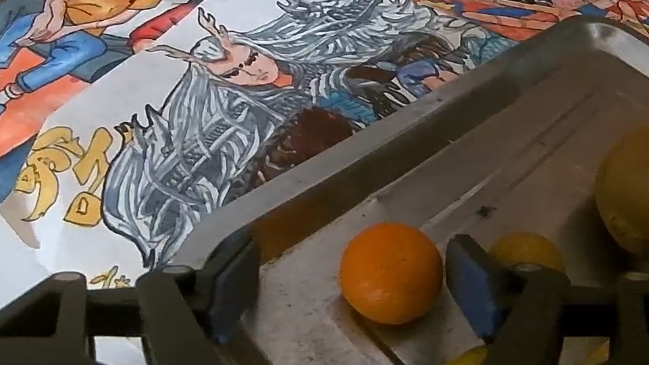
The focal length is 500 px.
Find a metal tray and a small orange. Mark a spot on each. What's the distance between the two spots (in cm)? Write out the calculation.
Metal tray: at (500, 151), depth: about 22.1 cm
Small orange: at (390, 268), depth: about 14.9 cm
Difference across the image: about 6.4 cm
Depth difference = 22.1 - 14.9 = 7.2 cm
Straight-line distance = sqrt(difference across the image^2 + depth difference^2) = sqrt(6.4^2 + 7.2^2) = 9.6 cm
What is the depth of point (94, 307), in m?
0.088
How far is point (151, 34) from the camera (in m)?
0.278
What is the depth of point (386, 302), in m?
0.147
